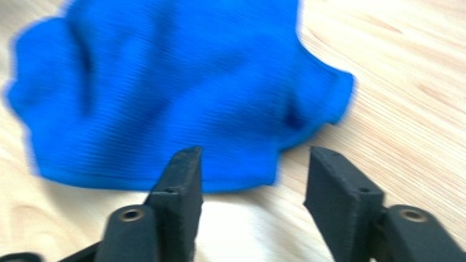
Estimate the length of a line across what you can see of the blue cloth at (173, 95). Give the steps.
Real size ≈ 20.2 cm
Edge pixels: (6, 95), (350, 95)
Size in pixels = 350 − 6 = 344 px
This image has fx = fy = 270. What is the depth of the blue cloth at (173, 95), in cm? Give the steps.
Depth = focal length × real size ÷ size in pixels = 270 × 20.2 ÷ 344 = 15.9 cm
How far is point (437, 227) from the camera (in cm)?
6.1
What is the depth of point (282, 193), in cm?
14.4
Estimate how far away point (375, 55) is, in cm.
20.7
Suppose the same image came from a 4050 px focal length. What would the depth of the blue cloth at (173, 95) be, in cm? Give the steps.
Depth = focal length × real size ÷ size in pixels = 4050 × 20.2 ÷ 344 = 237.8 cm
